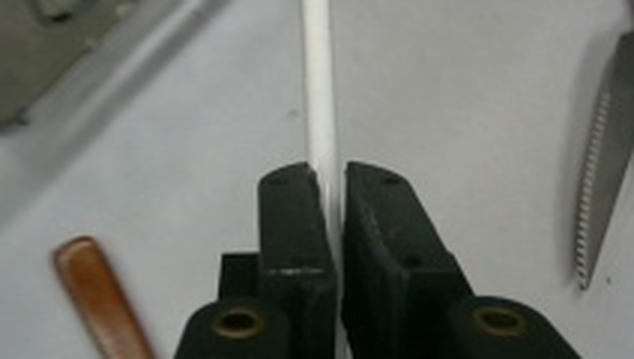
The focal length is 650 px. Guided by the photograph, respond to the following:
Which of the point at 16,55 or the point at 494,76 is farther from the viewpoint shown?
the point at 494,76

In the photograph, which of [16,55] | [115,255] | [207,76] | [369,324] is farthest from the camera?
[207,76]

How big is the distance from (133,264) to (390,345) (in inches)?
5.92

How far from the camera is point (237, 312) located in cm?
6.8

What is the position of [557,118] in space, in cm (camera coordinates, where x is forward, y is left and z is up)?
(24.8, -8.9, 2.3)

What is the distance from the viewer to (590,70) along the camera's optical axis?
0.839 feet

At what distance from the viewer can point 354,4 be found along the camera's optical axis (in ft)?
0.813

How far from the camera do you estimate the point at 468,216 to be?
23.1 centimetres

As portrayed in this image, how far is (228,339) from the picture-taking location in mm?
64

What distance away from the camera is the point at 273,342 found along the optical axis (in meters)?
0.064

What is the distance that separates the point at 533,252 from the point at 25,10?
0.181 meters

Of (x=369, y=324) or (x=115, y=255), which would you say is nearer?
(x=369, y=324)

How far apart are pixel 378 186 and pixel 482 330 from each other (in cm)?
3.0

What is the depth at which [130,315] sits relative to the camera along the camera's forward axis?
199 mm

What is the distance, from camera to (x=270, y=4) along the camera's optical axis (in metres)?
0.242

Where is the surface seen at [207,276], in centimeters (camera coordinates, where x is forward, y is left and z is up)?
(21.1, 3.6, -3.2)

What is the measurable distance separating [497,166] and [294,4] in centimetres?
9.6
